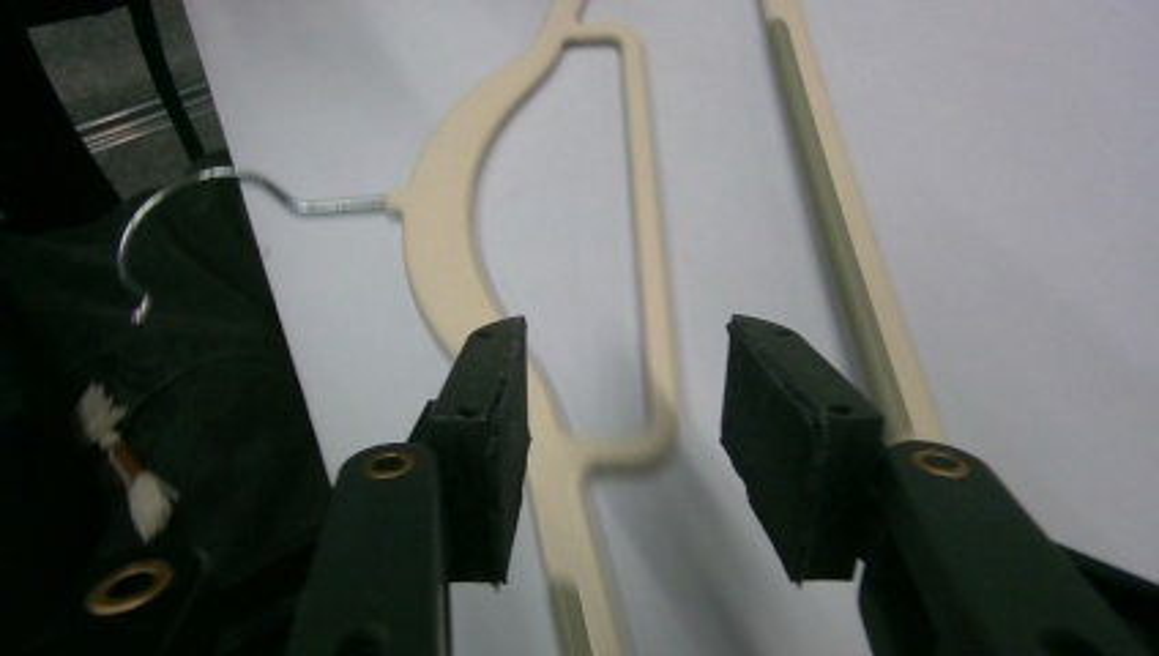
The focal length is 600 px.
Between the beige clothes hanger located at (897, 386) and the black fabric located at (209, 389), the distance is 24.0 centimetres.
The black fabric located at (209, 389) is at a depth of 23.4 centimetres.
